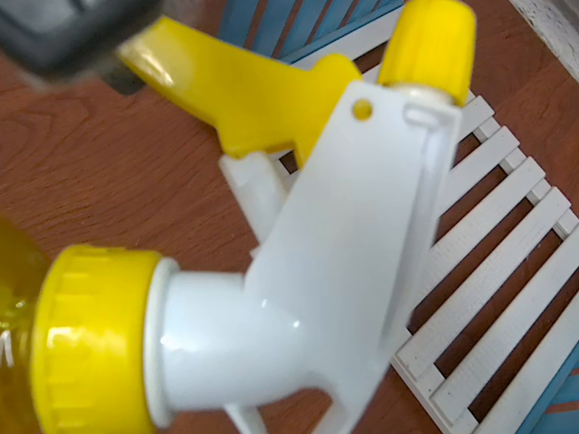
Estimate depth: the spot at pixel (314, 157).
88 millimetres

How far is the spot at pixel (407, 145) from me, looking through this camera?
91 millimetres

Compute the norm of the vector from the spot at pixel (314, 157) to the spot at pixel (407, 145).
17 millimetres

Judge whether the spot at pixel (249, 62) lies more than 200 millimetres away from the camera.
no

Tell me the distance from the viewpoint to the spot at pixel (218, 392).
83 millimetres

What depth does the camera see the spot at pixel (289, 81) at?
94 millimetres

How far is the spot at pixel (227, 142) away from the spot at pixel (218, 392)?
43 millimetres

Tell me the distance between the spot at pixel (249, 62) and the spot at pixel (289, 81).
9 millimetres

